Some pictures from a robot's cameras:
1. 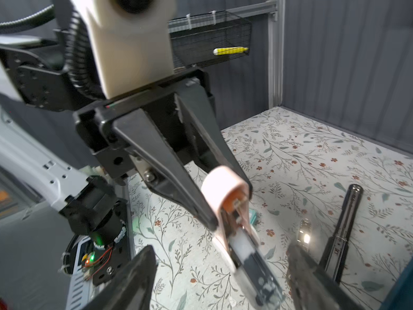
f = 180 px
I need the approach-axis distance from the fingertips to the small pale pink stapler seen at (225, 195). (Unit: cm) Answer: 0.6
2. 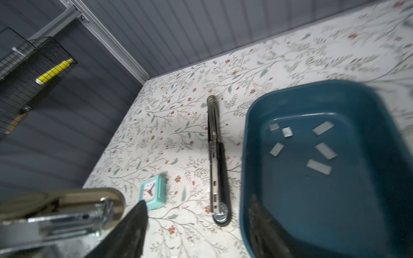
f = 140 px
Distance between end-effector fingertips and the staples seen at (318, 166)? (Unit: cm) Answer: 22.3
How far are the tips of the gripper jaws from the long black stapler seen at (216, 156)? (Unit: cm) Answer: 20.5
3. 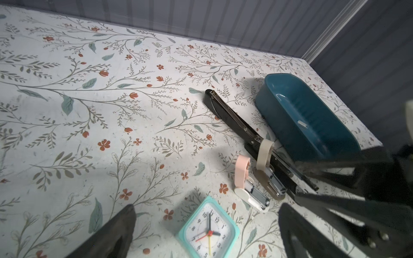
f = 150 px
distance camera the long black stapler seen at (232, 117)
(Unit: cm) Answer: 30.2
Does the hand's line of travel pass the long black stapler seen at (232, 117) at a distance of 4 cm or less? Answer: no
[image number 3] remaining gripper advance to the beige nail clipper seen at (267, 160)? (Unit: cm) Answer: 14.9
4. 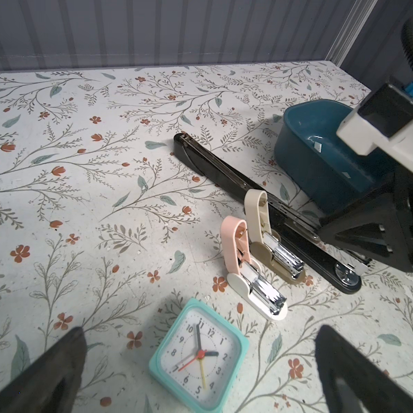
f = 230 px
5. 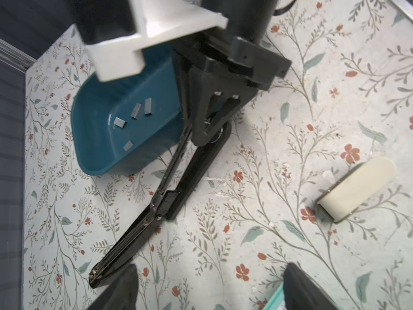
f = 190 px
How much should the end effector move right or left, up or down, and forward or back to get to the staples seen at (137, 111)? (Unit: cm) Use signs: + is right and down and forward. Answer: -12.3, -1.3, 28.0
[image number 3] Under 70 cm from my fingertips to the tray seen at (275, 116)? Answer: yes
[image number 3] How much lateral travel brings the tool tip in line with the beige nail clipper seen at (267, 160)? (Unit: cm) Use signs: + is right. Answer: 11.2
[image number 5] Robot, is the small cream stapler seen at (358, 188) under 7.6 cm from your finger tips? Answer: no
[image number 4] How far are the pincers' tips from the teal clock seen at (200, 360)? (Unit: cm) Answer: 10.6
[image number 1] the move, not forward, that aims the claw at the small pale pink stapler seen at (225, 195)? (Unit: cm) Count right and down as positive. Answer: 0.2, -3.3
